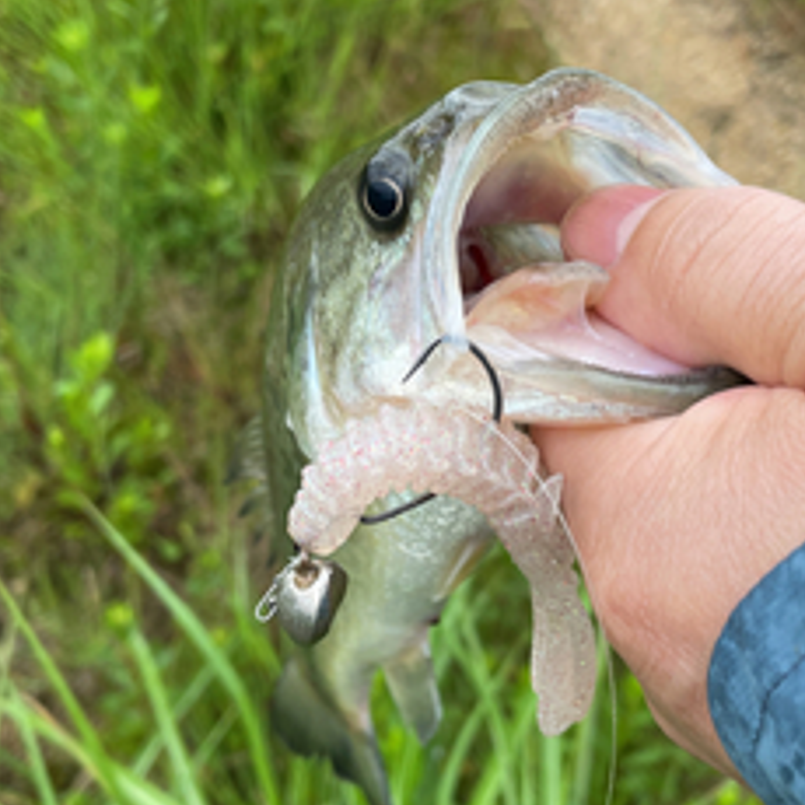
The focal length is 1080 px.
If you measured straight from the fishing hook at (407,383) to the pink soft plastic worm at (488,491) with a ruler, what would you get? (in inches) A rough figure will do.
Around 1 inch.

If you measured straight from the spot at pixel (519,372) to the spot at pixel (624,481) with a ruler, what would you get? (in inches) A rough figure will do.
Around 1 inch.

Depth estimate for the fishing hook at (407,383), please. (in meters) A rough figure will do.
Maybe 0.19 meters.

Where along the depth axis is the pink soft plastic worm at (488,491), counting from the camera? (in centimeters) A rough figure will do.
I'd say 17 centimeters.

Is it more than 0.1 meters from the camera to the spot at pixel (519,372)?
Yes

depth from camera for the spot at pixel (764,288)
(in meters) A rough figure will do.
Estimated at 0.17 meters.

